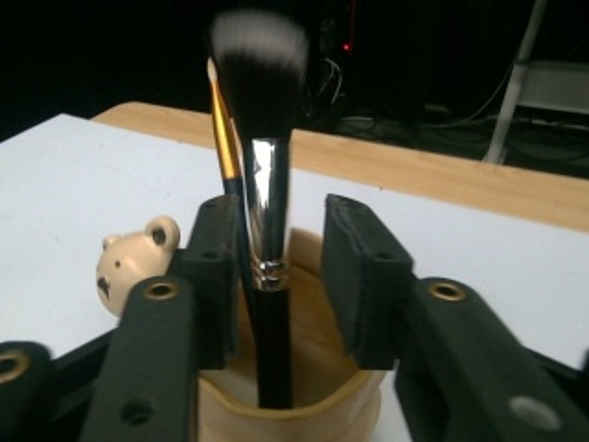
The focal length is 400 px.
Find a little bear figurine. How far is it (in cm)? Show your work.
Position in the image: (135, 258)
Edge pixels: (98, 290), (172, 219)
Span in the image = sqrt((172 - 98)^2 + (290 - 219)^2) = 103 px
Physical span: about 2.7 cm
Distance = focal length * physical span / span in the image = 400 * 2.7 / 103 = 10.5 cm
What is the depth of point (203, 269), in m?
0.08
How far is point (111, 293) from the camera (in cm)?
10.5
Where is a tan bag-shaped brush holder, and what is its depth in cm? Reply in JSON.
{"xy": [332, 415], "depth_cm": 8.1}
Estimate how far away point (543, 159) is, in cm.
150.2
